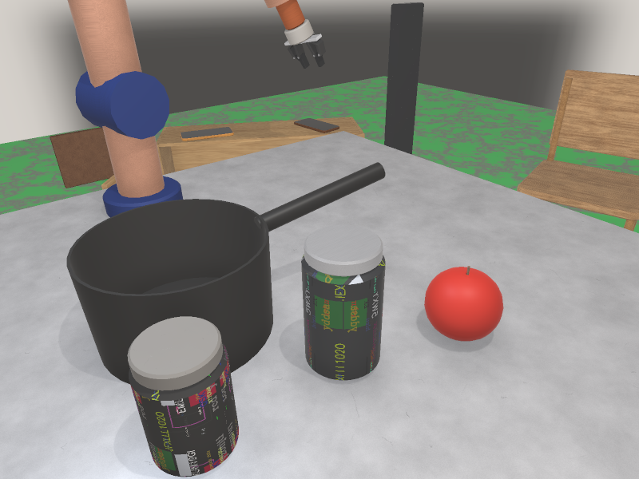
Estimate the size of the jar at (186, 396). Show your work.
Physical span ≈ 12.5 cm
Endpoints: (164, 320), (209, 470)
Span in pixels = √((209 − 164)² + (470 − 320)²) = 157 px
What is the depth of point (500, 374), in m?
0.471
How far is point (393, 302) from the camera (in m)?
0.576
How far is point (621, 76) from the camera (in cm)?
185.7
